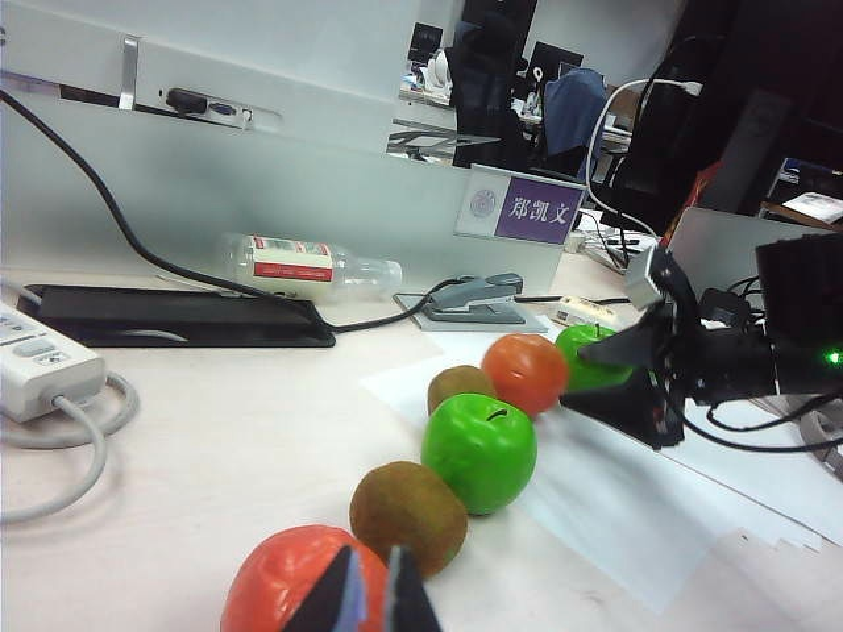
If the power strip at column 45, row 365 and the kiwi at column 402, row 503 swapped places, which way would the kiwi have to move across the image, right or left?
Left
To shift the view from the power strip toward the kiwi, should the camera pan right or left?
Right
